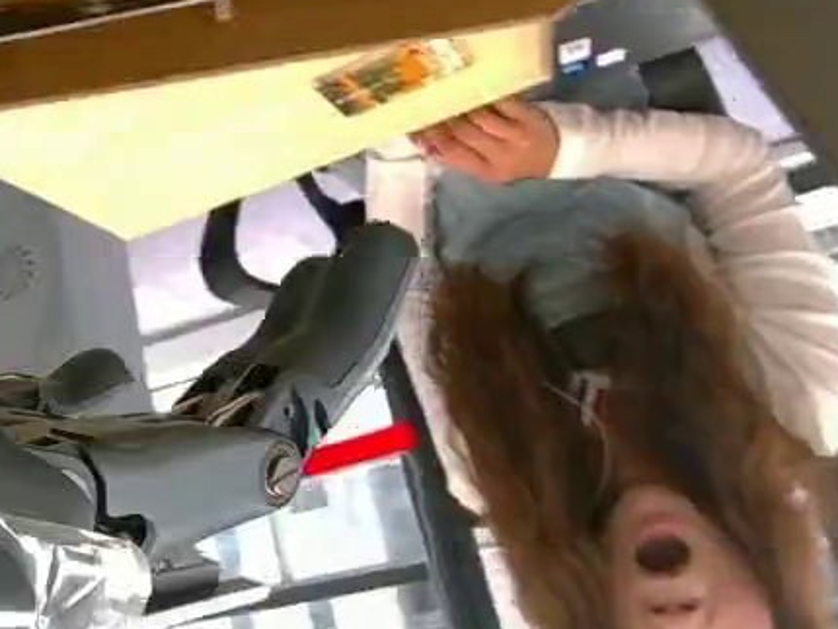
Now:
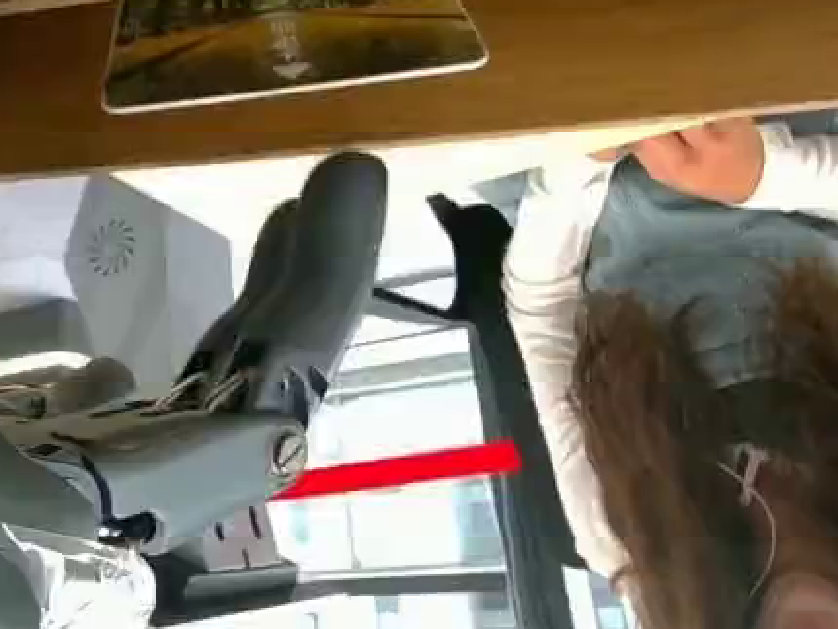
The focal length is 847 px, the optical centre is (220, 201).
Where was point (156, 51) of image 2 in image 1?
[3, 7]
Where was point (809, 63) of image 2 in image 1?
out of view
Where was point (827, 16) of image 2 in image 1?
out of view
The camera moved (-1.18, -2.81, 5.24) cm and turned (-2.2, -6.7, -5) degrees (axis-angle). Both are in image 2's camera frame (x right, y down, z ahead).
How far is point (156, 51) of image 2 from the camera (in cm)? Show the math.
Same point in image 1: (3, 7)
Lens distortion: small
Corrected for the turn = (3, 7) rotated by (2.2, 6.7, 5) degrees = (123, -37)
Shift in y = -37 − 51 = -88 px
Pixels from centre = -37 − 201 = -238 px
Depth = (focal length × move down − pixels from centre × move ahead) ÷ shift = (847 × (-2.81) − (-238) × 5.24) ÷ (-88) = (-2380.07 − (-1247.12)) ÷ (-88) = -1132.95 ÷ (-88) = 12.9 cm
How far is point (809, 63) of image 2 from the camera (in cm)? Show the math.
Same point in image 1: out of view, so can't triangulate
Estimated depth ≈ 15.7 cm
